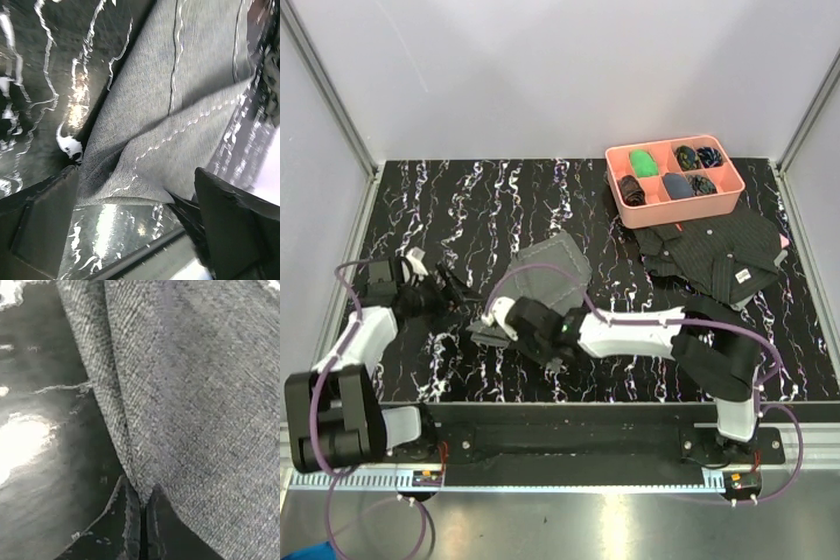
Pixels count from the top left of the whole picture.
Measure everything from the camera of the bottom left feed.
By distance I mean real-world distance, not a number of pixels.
Straight-line distance, the point at (221,296) to the point at (91,456): 0.07 m.
The point at (122,522) is at a depth of 0.10 m.
The point at (59,323) is at a depth of 0.15 m.
In this image, the depth of the point at (213,289) is roughly 0.14 m.
Along the camera's viewing axis, the point at (221,296) is 0.14 m out.
